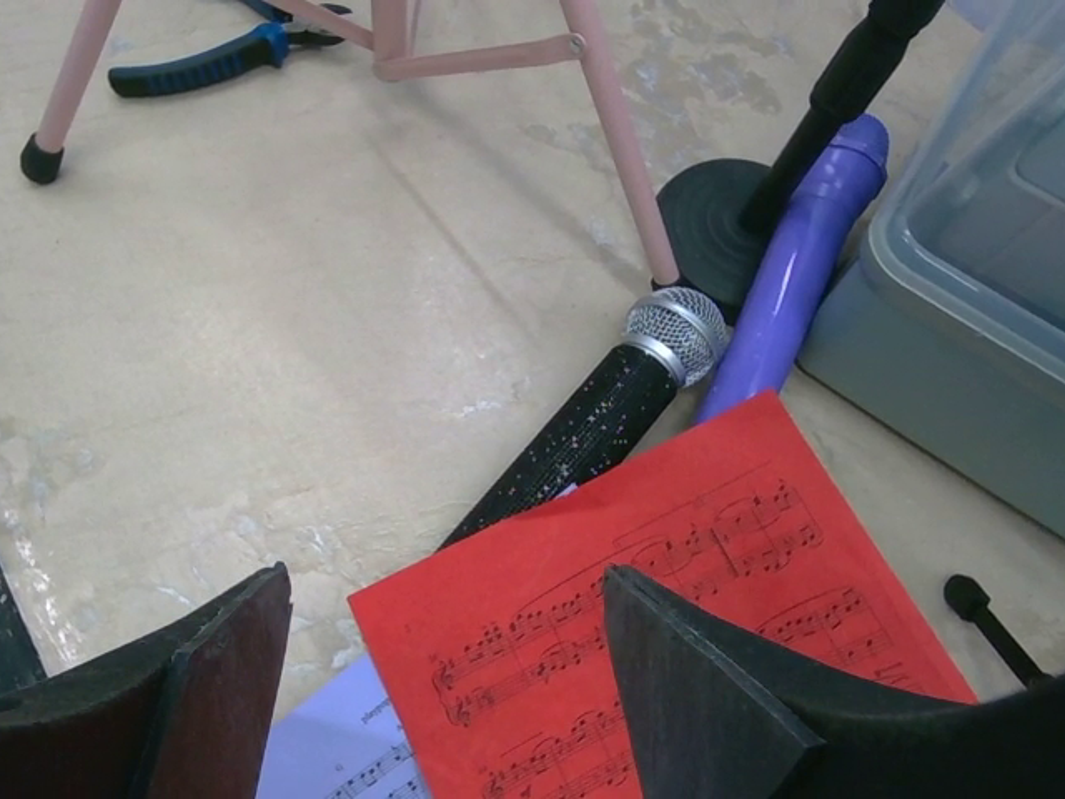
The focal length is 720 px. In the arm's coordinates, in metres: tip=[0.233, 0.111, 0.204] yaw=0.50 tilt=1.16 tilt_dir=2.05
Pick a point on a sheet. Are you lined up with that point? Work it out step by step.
Sheet: pixel (721, 511)
Where the gripper would land if lowered vertically: (429, 660)
Gap right in the image ≈ 0.127 m
Gap up in the image ≈ 0.060 m
Image right, in the arm's axes = (cos(yaw), sin(yaw)) = (cos(0.50), sin(0.50)) = (0.878, 0.479)
Image up, in the arm's axes = (-sin(yaw), cos(yaw)) = (-0.479, 0.878)
Move = gap right · image right + gap up · image up = 0.127 · (0.878, 0.479) + 0.060 · (-0.479, 0.878) = (0.083, 0.114) m
New position = tip + move = (0.233, 0.111) + (0.083, 0.114) = (0.316, 0.225) m
Length of the move = √(0.083² + 0.114²) = 0.141 m
Lined up (within 0.02 m)? 0.141 ≥ 0.02, so no
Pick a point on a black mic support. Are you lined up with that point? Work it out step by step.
Black mic support: pixel (726, 198)
Where the gripper would land if lowered vertically: (429, 660)
Gap right in the image ≈ 0.171 m
Gap up in the image ≈ 0.253 m
Image right, in the arm's axes = (cos(yaw), sin(yaw)) = (cos(0.50), sin(0.50)) = (0.878, 0.479)
Image up, in the arm's axes = (-sin(yaw), cos(yaw)) = (-0.479, 0.878)
Move = gap right · image right + gap up · image up = 0.171 · (0.878, 0.479) + 0.253 · (-0.479, 0.878) = (0.029, 0.304) m
New position = tip + move = (0.233, 0.111) + (0.029, 0.304) = (0.262, 0.415) m
Length of the move = √(0.029² + 0.304²) = 0.305 m
Lined up (within 0.02 m)? 0.305 ≥ 0.02, so no
